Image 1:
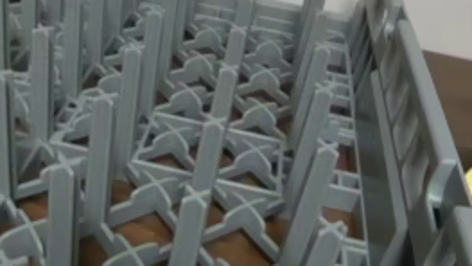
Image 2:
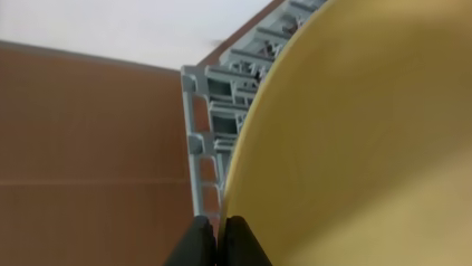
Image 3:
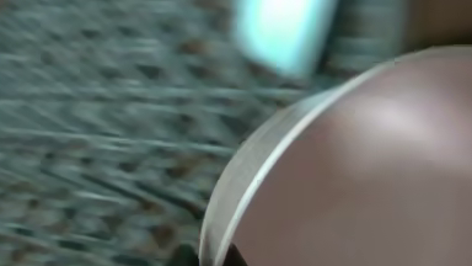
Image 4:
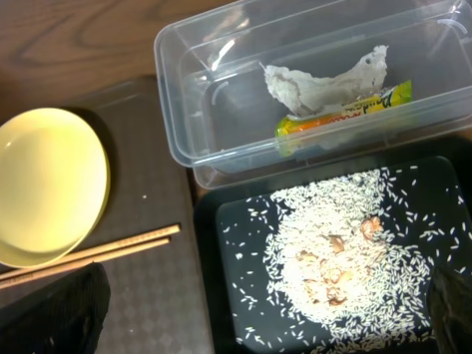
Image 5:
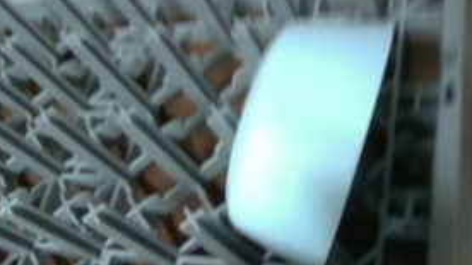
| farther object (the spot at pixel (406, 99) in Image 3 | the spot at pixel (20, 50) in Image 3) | The spot at pixel (20, 50) in Image 3. |
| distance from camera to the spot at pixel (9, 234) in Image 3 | 38.4 centimeters. |
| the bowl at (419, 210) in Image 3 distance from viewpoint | 14.3 centimeters. |
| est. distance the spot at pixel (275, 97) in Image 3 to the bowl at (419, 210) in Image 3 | 20.6 centimeters. |
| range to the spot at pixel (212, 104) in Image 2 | 54.3 centimeters. |
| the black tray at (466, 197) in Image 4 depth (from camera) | 28.9 centimeters. |
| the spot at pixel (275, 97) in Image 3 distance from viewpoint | 33.9 centimeters. |
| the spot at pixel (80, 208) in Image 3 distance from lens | 36.7 centimeters. |
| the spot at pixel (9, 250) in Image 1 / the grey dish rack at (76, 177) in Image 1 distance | 7.9 centimeters. |
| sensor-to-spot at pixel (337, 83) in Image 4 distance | 32.0 centimeters. |
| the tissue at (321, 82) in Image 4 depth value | 32.8 centimeters. |
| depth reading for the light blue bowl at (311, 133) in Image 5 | 20.7 centimeters. |
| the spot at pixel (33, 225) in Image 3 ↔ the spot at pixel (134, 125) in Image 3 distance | 14.2 centimeters. |
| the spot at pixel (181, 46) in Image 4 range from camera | 30.5 centimeters. |
